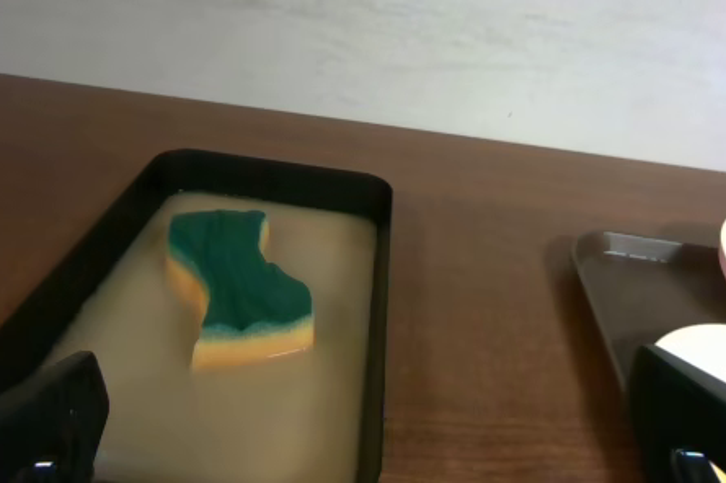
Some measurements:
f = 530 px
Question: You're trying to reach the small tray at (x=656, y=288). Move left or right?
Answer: right

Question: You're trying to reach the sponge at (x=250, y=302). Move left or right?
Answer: left

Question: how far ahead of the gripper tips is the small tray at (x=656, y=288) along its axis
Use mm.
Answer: roughly 265 millimetres

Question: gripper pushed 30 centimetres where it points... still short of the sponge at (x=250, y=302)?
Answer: no

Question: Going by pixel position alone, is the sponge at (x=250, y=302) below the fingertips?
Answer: no

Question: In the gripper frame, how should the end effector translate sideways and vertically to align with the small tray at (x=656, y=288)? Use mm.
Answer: right 224 millimetres, down 176 millimetres

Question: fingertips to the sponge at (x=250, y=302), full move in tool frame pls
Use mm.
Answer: left 66 millimetres, down 114 millimetres, forward 167 millimetres

